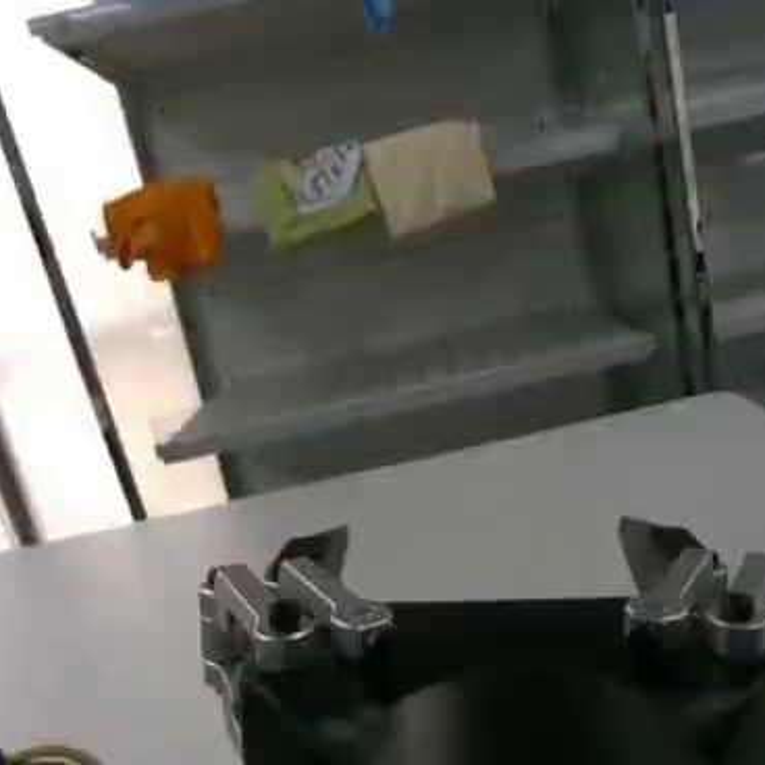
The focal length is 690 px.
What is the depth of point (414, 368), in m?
1.335
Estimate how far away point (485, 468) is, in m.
0.619
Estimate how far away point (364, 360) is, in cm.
149.4
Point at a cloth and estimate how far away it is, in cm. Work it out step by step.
Location: (165, 221)
Edges: (108, 237), (220, 224)
Size in pixels = sqrt((220 - 108)^2 + (237 - 224)^2) = 113 px
Physical size: about 18.7 cm
Distance = focal length * physical size / size in pixels = 690 * 18.7 / 113 = 114.2 cm
